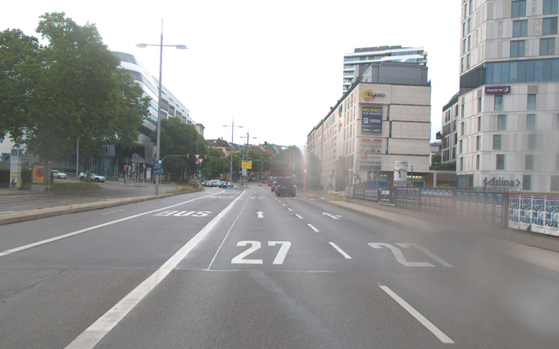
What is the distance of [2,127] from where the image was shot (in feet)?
171

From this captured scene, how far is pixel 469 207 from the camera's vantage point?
1749cm

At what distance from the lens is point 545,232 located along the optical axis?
12.9m

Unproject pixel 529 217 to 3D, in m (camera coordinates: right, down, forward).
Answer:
(6.06, 1.00, 13.61)

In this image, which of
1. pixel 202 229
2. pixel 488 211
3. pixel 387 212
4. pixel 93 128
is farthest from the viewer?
pixel 93 128

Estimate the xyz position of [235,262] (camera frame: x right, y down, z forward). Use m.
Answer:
(-0.83, 1.58, 10.47)

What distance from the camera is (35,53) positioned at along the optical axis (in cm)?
5976

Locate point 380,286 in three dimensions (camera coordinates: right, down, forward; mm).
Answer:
(1508, 1605, 8371)

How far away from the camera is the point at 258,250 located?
488 inches

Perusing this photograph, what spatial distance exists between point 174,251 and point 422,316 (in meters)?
6.68

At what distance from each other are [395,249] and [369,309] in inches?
256

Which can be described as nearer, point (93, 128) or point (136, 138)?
point (93, 128)

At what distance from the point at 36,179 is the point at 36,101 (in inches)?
307

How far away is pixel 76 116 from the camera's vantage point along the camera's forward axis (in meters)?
53.8

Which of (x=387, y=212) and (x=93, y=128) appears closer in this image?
(x=387, y=212)

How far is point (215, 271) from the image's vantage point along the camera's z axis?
9503 millimetres

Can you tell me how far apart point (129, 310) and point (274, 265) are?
407 cm

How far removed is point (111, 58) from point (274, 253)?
4735 cm

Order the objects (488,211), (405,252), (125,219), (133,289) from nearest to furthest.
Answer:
(133,289), (405,252), (488,211), (125,219)

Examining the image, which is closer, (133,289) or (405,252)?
(133,289)

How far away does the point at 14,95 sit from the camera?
51.2 metres

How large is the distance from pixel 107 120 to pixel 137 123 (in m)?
14.5

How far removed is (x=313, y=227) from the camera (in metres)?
18.8
